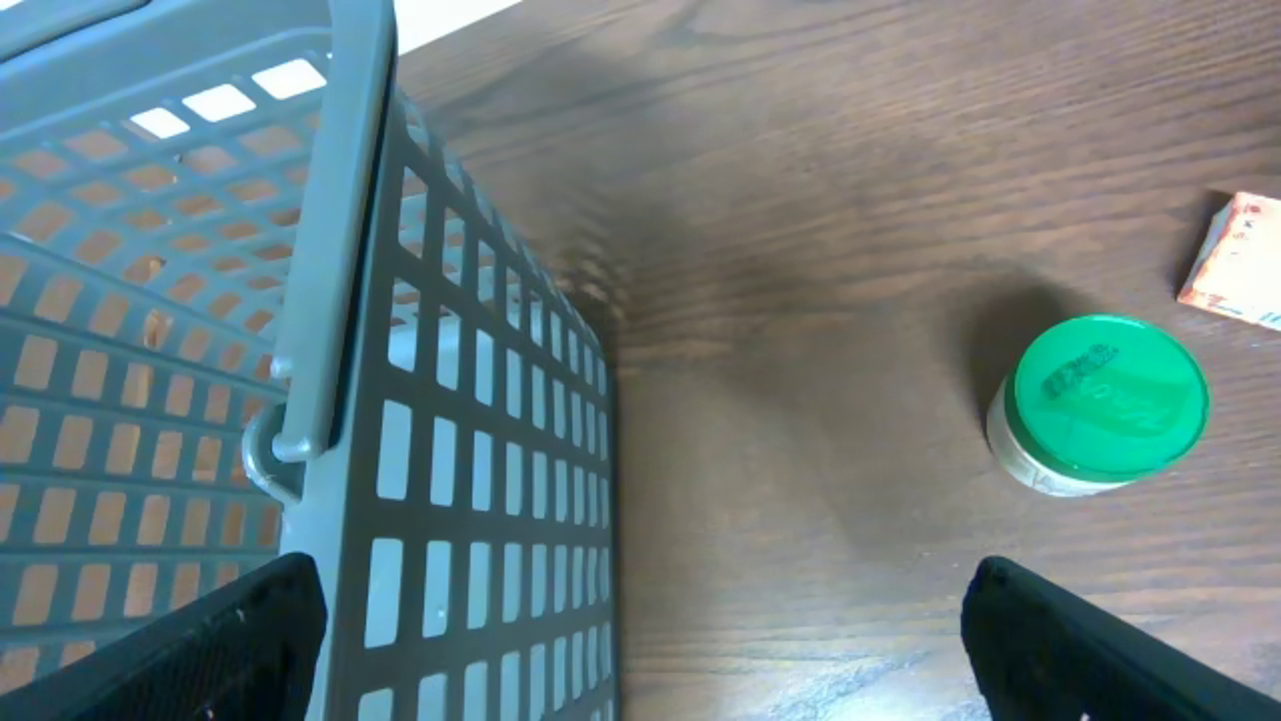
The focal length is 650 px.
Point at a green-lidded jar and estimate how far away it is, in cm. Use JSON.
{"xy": [1101, 407], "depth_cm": 25.1}
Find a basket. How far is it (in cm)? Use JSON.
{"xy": [305, 377], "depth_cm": 13.0}
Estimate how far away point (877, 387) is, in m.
0.364
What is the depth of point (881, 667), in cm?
32.7
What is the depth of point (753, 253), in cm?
41.2
